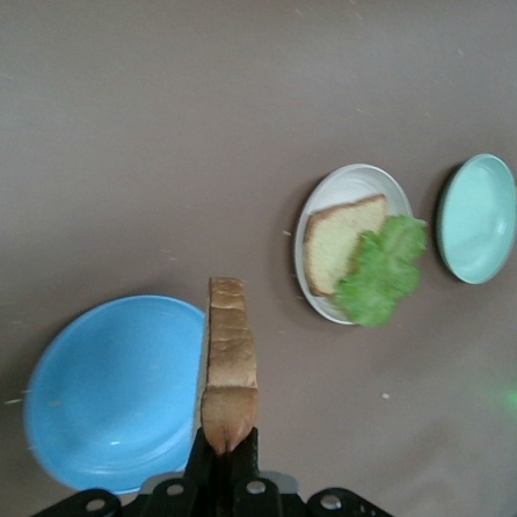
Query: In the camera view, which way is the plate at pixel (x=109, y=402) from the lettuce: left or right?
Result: left
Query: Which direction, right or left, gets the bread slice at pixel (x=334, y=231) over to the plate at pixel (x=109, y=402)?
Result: left
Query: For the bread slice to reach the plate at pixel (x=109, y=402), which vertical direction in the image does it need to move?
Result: down
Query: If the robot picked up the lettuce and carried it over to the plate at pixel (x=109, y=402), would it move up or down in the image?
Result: down
